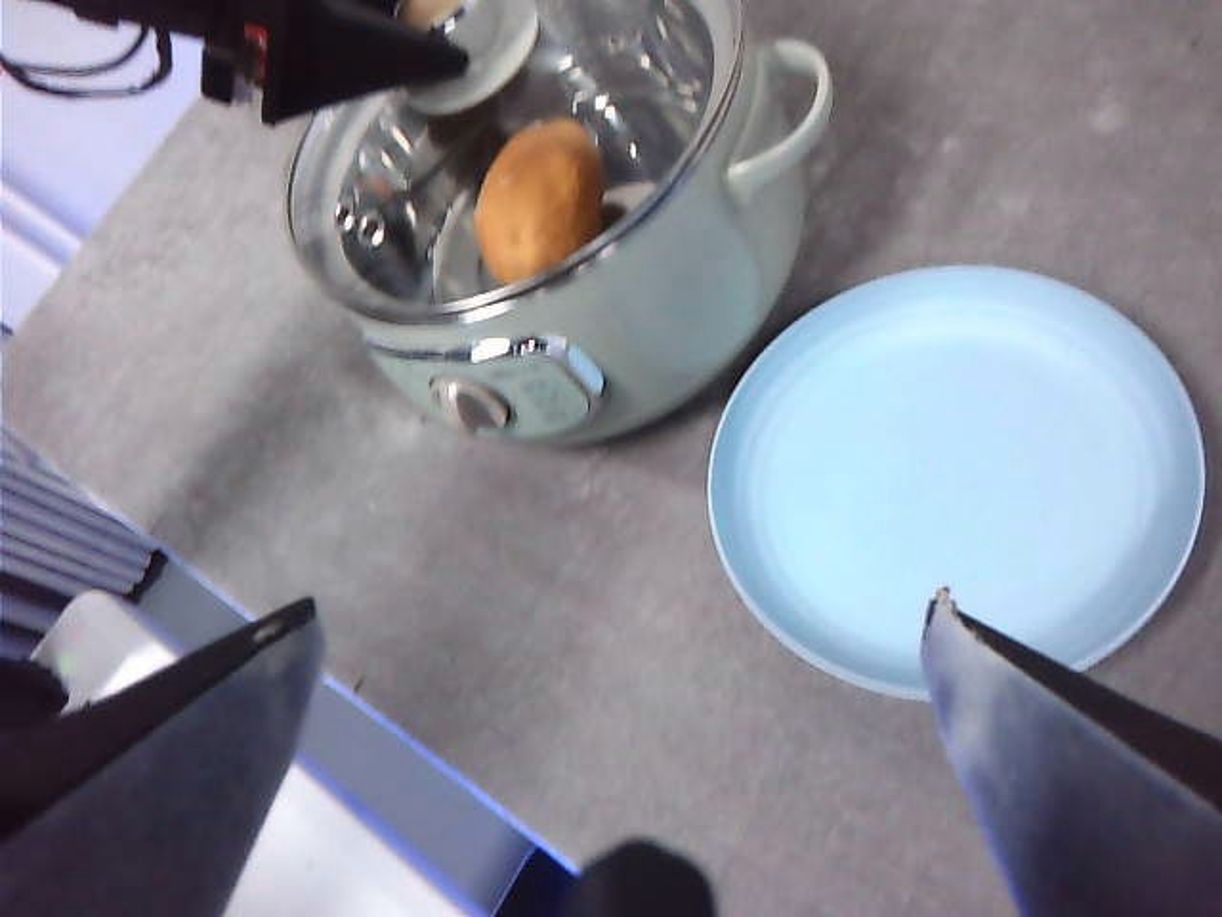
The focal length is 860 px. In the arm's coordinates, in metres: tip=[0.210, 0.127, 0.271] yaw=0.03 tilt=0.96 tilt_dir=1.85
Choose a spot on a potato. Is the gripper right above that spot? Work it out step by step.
Potato: at (539, 197)
Spot straight below the gripper: (842, 844)
Error right in the picture ~ -0.097 m
Error up in the picture ~ 0.282 m
Picture right, in the arm's axes = (cos(yaw), sin(yaw)) = (cos(0.03), sin(0.03)) = (1.000, 0.030)
Picture up, in the arm's axes = (-sin(yaw), cos(yaw)) = (-0.030, 1.000)
Move = error right * picture right + error up * picture up = -0.097 * (1.000, 0.030) + 0.282 * (-0.030, 1.000) = (-0.105, 0.279) m
Goal = tip + move = (0.210, 0.127) + (-0.105, 0.279) = (0.105, 0.406) m
Length of the move = sqrt((-0.105)**2 + 0.279**2) = 0.298 m
Lined up (within 0.02 m)? 0.298 >= 0.02, so no
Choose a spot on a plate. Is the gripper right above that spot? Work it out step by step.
Plate: at (955, 469)
Spot straight below the gripper: (842, 844)
Error right in the picture ~ 0.072 m
Error up in the picture ~ 0.150 m
Picture right, in the arm's axes = (cos(yaw), sin(yaw)) = (cos(0.03), sin(0.03)) = (1.000, 0.030)
Picture up, in the arm's axes = (-sin(yaw), cos(yaw)) = (-0.030, 1.000)
Move = error right * picture right + error up * picture up = 0.072 * (1.000, 0.030) + 0.150 * (-0.030, 1.000) = (0.067, 0.152) m
Goal = tip + move = (0.210, 0.127) + (0.067, 0.152) = (0.277, 0.279) m
Length of the move = sqrt(0.067**2 + 0.152**2) = 0.166 m
Lined up (within 0.02 m)? 0.166 >= 0.02, so no
